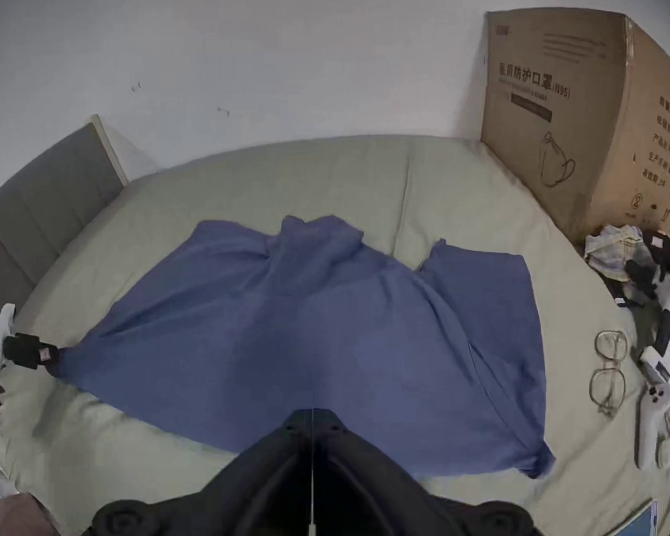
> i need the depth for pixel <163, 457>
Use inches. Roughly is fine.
8
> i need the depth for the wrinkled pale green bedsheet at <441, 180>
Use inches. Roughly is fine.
24
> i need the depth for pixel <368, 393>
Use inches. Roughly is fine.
10
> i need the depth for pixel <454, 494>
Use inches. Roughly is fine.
7
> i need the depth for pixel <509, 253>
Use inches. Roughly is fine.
16
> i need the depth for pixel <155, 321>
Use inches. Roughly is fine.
14
